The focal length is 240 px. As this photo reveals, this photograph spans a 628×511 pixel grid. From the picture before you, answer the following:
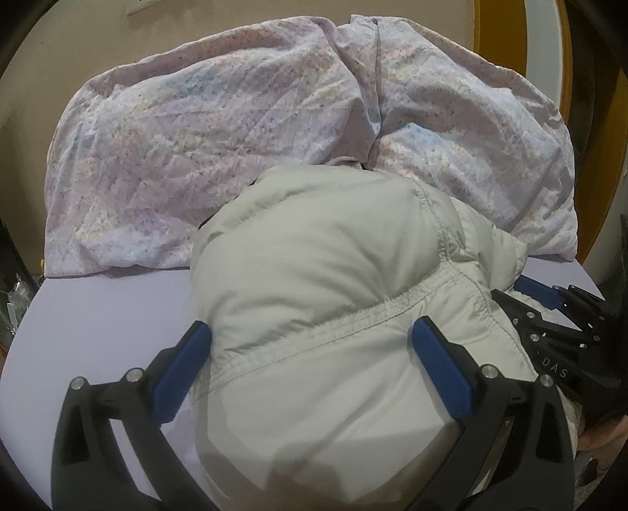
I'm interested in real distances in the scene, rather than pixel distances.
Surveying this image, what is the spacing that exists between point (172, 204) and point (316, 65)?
242mm

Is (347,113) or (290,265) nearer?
(290,265)

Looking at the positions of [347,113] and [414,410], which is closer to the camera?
[414,410]

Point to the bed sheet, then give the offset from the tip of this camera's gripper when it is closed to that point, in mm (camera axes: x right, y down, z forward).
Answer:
[110,315], offset (-237, 33, 72)

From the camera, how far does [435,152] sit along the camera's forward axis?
10.35 inches

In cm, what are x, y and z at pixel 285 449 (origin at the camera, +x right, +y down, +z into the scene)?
(-1.1, 7.6, 7.2)

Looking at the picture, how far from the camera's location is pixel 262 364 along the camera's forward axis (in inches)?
3.73

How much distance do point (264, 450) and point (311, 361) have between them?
4.5 cm

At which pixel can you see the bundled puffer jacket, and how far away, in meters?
[314,299], 0.106 meters

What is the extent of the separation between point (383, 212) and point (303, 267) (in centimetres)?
5.4

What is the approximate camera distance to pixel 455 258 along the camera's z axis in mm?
132

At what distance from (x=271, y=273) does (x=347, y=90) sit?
0.25 m

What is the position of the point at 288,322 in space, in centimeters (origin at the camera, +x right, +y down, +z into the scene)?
(-1.1, 2.9, 10.2)

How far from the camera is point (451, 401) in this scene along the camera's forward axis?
68mm

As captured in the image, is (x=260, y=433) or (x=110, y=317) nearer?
(x=260, y=433)

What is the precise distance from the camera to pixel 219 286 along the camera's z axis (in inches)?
4.49

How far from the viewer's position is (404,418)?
3.04 inches

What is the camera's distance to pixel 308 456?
70 mm

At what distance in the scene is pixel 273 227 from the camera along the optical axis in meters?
0.12
